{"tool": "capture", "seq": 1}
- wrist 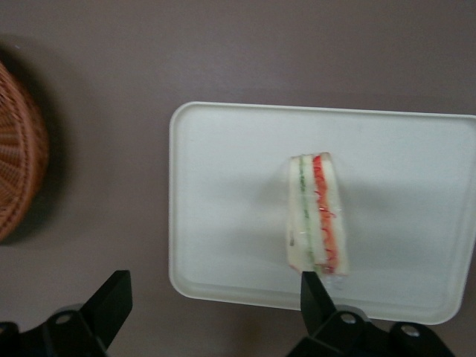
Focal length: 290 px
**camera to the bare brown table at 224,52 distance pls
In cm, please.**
34.8

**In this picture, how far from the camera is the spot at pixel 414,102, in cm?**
33.3

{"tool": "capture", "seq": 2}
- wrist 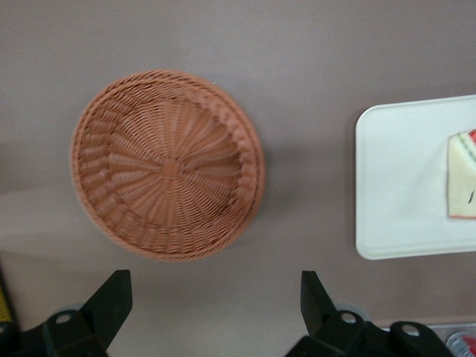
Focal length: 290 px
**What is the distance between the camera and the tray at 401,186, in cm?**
48.2

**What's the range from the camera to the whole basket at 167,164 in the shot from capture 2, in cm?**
46.8

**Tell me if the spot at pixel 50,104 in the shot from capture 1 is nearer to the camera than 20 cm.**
No

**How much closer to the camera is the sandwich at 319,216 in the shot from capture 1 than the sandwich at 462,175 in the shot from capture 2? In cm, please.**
15.9

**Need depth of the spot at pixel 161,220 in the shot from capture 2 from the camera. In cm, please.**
49.7

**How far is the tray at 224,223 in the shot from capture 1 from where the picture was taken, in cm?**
38.8

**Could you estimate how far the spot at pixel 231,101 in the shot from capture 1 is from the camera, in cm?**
35.8

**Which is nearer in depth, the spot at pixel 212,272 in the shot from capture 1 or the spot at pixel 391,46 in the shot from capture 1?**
spot at pixel 391,46 in the shot from capture 1

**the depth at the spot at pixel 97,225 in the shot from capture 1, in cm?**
41.1

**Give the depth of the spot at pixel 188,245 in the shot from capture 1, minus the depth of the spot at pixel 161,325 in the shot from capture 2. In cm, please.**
-17.4

